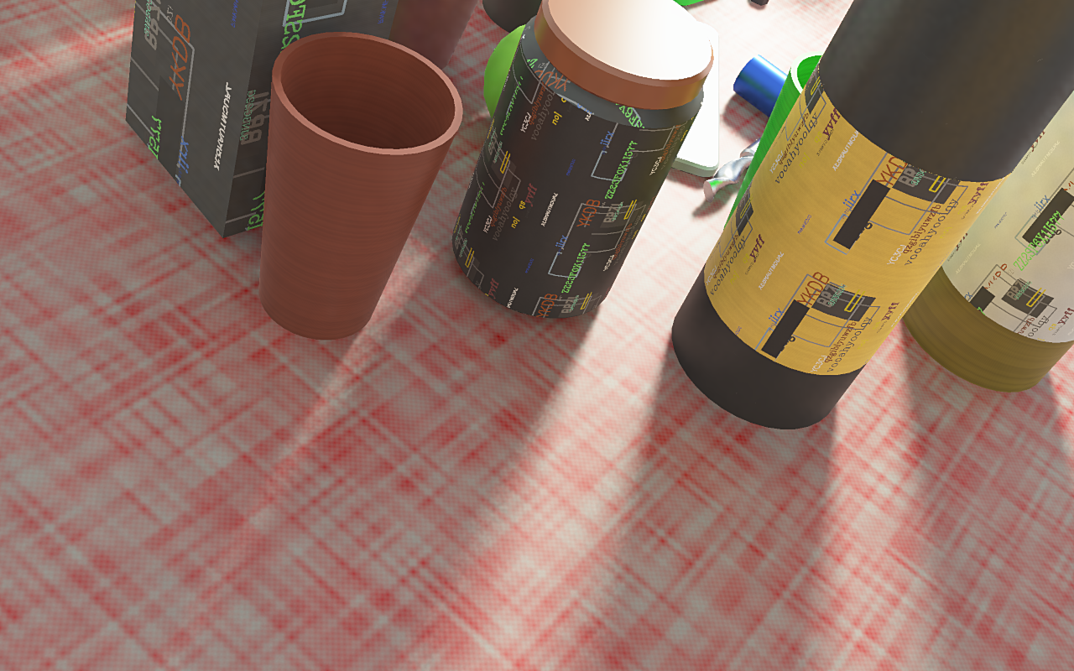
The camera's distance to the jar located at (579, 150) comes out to 49.0 cm.
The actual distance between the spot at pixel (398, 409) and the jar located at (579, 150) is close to 13.0 cm.
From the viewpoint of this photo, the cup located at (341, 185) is 44.4 cm away.
